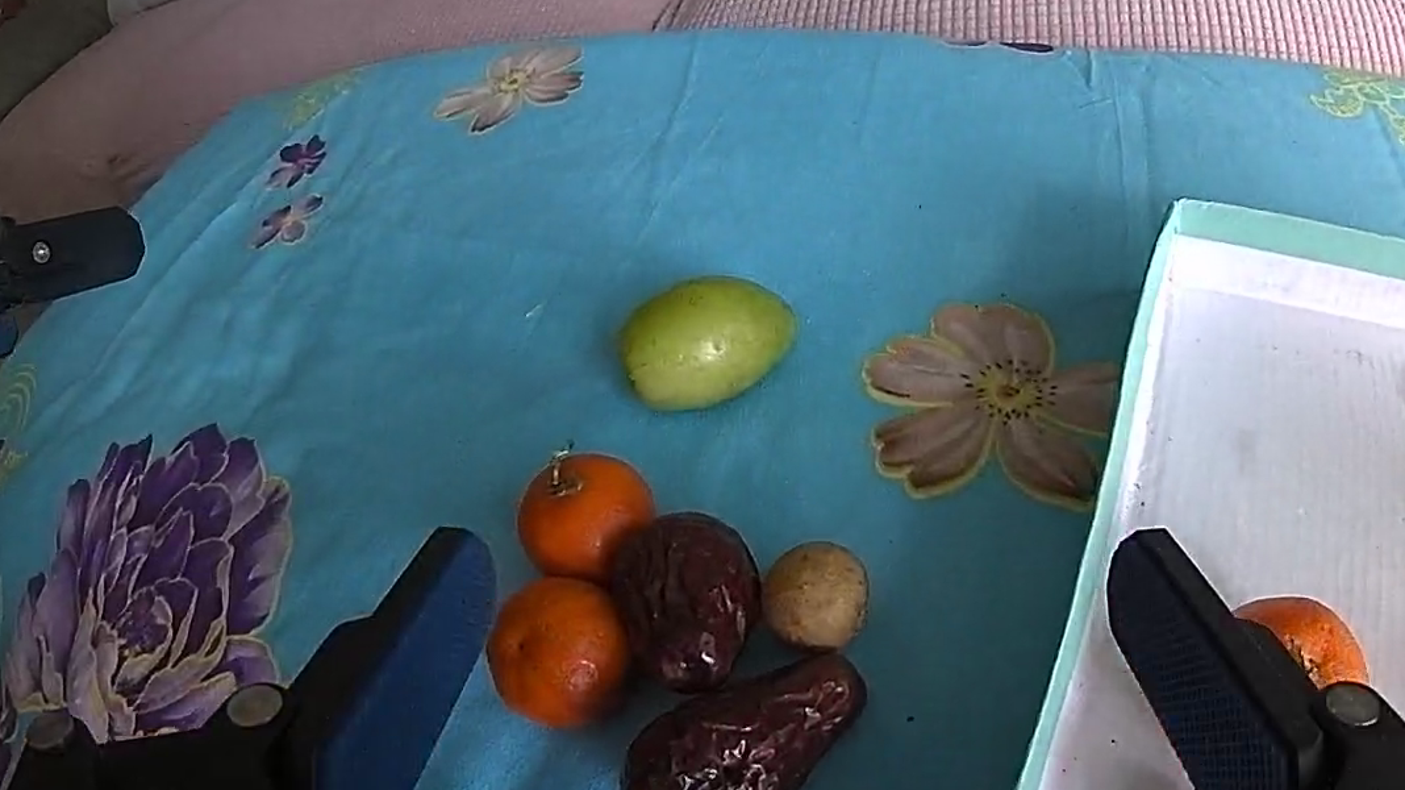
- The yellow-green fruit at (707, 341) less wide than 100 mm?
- yes
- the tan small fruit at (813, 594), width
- 23 mm
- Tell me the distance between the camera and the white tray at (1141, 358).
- 182 mm
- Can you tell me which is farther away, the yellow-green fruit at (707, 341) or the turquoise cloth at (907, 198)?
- the turquoise cloth
